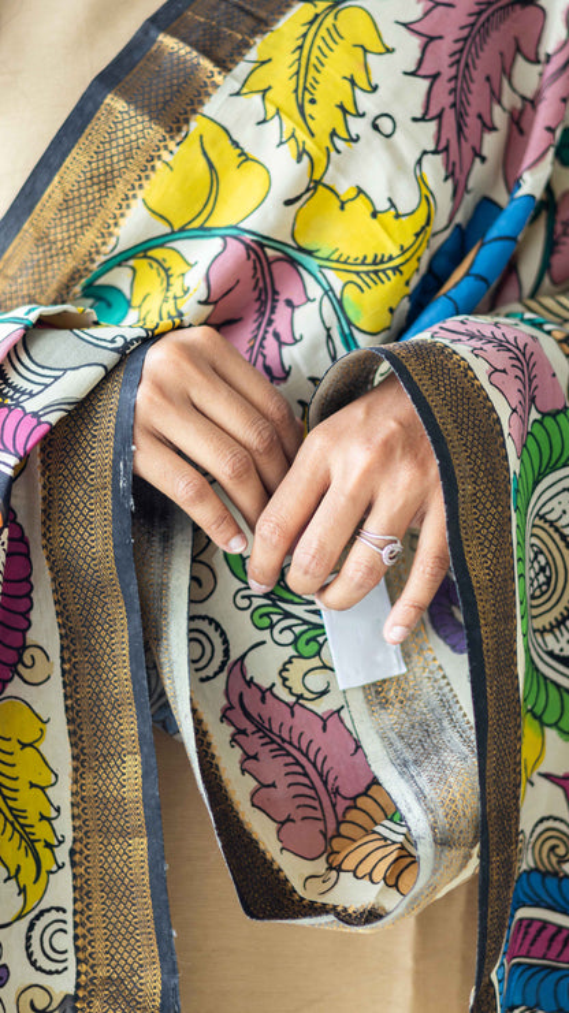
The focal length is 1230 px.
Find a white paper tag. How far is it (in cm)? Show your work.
Pixel: (363, 641)
Edge pixels: (361, 600), (364, 685)
Size in pixels = sqrt((364 - 361)^2 + (685 - 600)^2) = 85 px
Physical size ≈ 3.3 cm
Distance from the camera = focal length * physical size / size in pixels = 1230 * 3.3 / 85 = 47.8 cm
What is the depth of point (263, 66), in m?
0.505
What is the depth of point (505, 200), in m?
0.545
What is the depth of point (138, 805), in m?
0.449
